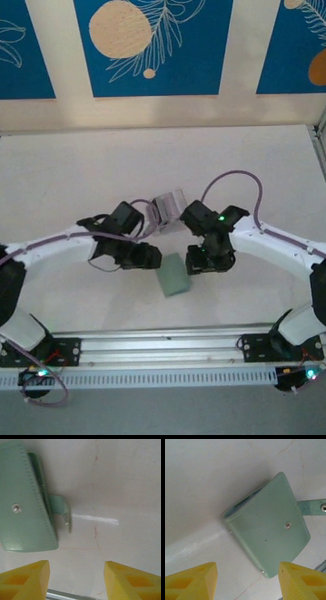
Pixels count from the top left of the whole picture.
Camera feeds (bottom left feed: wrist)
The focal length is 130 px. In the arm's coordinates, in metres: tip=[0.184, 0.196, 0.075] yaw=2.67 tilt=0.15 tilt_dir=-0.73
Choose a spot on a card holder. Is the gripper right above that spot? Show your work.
Card holder: pixel (15, 516)
Where the gripper would land: (84, 527)
Error right in the image ≈ -0.066 m
Error up in the image ≈ 0.019 m
Image right, in the arm's axes = (cos(yaw), sin(yaw)) = (cos(2.67), sin(2.67)) = (-0.891, 0.454)
Image up, in the arm's axes = (-sin(yaw), cos(yaw)) = (-0.454, -0.891)
Move = error right × image right + error up × image up = -0.066 × (-0.891, 0.454) + 0.019 × (-0.454, -0.891) = (0.050, -0.047) m
Target = tip + move = (0.184, 0.196) + (0.050, -0.047) = (0.234, 0.149) m
Length of the move = √(0.050² + (-0.047)²) = 0.069 m
Lined up (within 0.02 m)? 0.069 ≥ 0.02, so no
